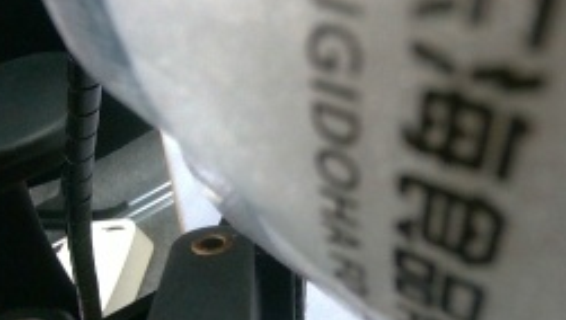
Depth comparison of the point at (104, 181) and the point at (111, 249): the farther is the point at (104, 181).
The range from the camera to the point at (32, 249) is 30.0cm.
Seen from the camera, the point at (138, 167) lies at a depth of 135.0cm.
